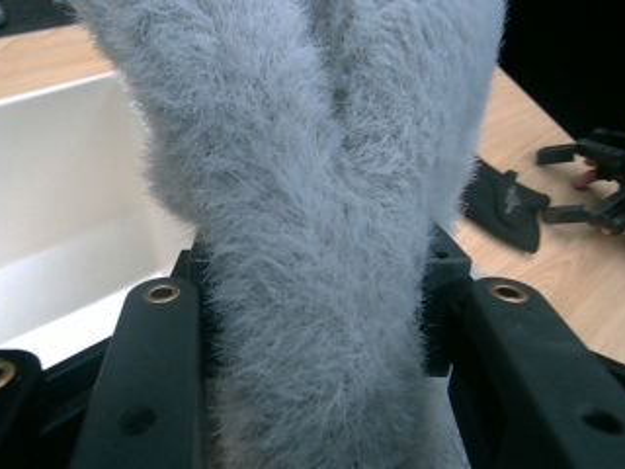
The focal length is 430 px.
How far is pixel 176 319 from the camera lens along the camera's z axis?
0.223ft

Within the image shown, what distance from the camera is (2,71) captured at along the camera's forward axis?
0.362 meters

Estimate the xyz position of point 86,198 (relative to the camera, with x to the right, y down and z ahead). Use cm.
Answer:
(-15.2, -2.4, 27.4)

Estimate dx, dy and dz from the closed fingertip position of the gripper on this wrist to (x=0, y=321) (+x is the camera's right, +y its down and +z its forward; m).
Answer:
(-0.210, 0.056, 0.155)

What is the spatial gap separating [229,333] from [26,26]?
1.507 meters

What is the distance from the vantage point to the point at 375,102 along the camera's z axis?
77mm

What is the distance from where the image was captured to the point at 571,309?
450 mm

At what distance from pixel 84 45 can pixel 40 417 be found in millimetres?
453

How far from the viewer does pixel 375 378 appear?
75 millimetres

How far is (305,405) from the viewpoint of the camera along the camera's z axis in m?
0.073

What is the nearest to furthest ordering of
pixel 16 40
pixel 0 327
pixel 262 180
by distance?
pixel 262 180 < pixel 0 327 < pixel 16 40

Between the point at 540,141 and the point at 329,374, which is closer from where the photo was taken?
the point at 329,374

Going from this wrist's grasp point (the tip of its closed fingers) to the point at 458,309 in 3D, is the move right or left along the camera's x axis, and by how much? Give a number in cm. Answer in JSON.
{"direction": "right", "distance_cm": 2.6}

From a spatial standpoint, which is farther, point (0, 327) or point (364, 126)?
point (0, 327)

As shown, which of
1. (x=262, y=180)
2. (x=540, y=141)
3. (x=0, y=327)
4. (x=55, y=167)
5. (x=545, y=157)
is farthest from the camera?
(x=540, y=141)

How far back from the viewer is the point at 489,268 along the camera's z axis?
440 millimetres

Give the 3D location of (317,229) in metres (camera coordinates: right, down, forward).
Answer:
(0.001, -0.001, 0.074)

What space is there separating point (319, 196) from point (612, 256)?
0.554m

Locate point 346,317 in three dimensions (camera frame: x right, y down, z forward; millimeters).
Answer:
(6, 14, 74)

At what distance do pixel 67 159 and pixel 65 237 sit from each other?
71mm

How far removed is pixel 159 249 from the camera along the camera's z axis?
0.328 metres

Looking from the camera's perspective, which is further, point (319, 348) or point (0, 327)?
point (0, 327)

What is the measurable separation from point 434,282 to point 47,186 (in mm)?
251

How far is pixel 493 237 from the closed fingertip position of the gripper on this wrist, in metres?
0.399

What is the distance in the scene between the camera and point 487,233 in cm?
46.2

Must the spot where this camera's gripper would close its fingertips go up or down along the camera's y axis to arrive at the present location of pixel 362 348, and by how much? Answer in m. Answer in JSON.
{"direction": "down", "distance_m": 0.018}

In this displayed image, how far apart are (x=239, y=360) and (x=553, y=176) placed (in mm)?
581
